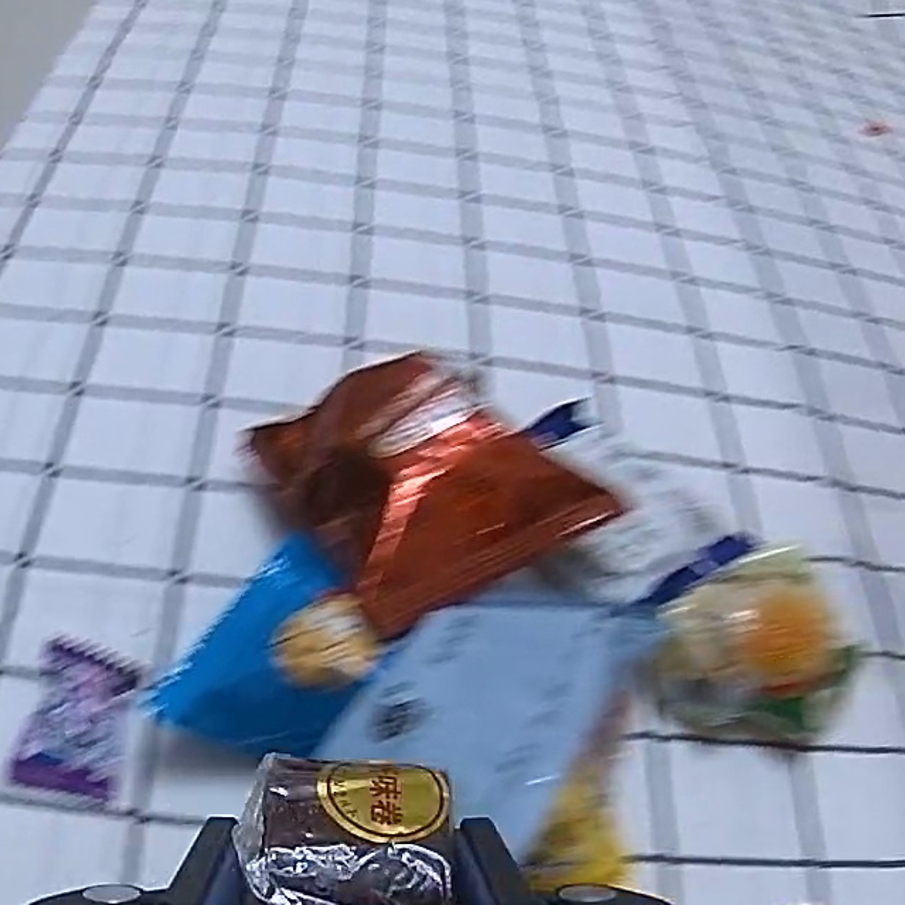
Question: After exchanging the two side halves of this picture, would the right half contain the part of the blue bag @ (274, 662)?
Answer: Yes.

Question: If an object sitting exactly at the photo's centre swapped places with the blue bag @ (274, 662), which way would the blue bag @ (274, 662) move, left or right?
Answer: Right.

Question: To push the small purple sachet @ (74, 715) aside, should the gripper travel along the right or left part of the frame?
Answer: Left.

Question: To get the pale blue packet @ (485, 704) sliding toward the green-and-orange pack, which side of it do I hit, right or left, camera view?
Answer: Left.

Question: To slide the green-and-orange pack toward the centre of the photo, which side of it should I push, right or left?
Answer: Right.

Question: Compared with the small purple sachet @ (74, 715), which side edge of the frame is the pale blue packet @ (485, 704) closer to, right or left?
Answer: Right.

